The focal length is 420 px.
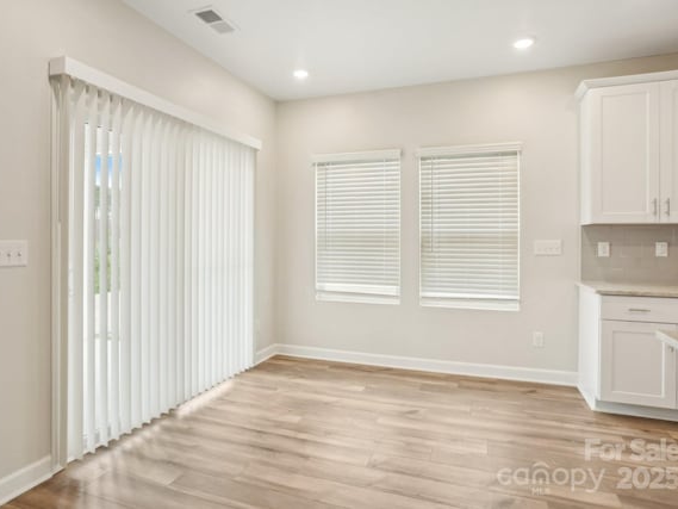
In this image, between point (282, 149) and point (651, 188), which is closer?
point (651, 188)

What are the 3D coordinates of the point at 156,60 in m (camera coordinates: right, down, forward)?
(-1.28, -1.36, 2.94)

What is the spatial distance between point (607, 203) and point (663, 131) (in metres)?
0.61

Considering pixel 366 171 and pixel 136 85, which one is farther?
pixel 366 171

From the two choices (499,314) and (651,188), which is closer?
(651,188)

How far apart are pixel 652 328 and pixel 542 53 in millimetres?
2228

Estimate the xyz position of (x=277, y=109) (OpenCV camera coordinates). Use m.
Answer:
(-0.68, -1.58, 4.58)

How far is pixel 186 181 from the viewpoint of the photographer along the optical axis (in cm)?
318

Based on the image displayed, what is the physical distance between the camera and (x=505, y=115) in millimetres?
3861

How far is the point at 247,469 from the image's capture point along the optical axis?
7.60 feet

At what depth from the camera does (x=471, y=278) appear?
13.1ft

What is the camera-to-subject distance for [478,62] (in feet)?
11.9

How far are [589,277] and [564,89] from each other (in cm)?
162

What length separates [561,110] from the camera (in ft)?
12.2

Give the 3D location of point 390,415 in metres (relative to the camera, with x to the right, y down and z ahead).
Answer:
(0.37, 1.16, 3.07)

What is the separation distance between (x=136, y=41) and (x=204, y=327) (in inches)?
83.7

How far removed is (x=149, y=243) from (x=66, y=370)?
929mm

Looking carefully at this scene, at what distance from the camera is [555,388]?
3679 mm

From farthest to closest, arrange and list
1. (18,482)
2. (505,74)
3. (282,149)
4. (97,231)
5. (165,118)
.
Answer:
(282,149) > (505,74) > (165,118) > (97,231) > (18,482)

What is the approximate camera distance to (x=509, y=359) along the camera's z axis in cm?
390

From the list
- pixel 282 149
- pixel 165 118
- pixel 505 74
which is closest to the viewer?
pixel 165 118

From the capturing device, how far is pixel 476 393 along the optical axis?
138 inches

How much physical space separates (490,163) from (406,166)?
0.76 m
